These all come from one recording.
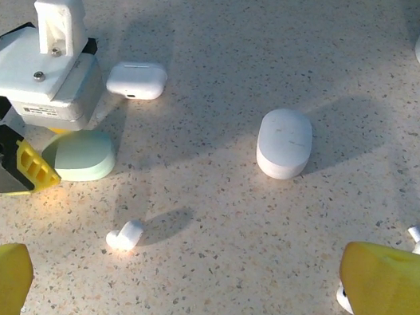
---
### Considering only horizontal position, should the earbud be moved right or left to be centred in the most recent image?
right

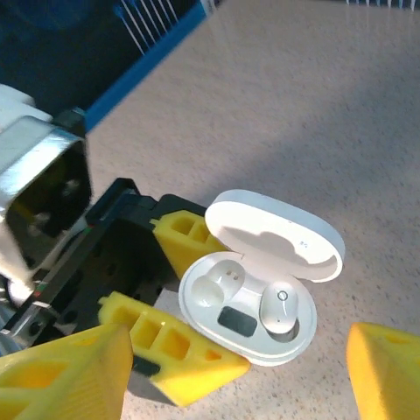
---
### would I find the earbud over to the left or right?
right

